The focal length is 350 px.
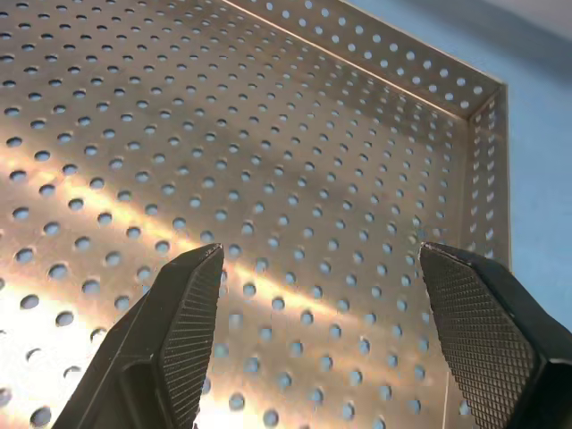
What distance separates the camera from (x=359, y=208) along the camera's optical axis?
0.711 feet

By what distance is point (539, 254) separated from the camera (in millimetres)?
250

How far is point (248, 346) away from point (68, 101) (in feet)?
0.538

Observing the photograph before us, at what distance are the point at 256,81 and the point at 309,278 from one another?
14.8 cm

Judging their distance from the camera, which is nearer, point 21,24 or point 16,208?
point 16,208

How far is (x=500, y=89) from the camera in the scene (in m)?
0.276

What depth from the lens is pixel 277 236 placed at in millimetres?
189

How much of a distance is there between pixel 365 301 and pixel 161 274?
132 millimetres

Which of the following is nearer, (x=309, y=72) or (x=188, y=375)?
(x=188, y=375)

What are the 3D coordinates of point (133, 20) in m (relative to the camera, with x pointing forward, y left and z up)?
(0.246, 0.105, 0.137)

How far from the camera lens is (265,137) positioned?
0.738 ft

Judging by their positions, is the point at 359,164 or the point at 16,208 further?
the point at 359,164

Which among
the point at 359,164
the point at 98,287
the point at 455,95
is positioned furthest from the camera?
the point at 455,95

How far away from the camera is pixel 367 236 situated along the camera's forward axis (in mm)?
208

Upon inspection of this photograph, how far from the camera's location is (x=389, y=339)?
17.8 cm

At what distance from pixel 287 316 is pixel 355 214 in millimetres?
79

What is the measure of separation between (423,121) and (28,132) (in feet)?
0.878

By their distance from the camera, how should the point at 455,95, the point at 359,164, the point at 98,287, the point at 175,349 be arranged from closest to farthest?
the point at 175,349 → the point at 98,287 → the point at 359,164 → the point at 455,95

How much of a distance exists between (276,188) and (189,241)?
0.198 feet

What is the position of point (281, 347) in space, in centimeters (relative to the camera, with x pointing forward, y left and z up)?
(15.9, 0.0, -6.0)

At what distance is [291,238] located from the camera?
7.53 inches

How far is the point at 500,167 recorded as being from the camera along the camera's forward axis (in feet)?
0.749

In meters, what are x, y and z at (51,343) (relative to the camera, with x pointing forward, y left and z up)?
(0.134, 0.089, -0.050)
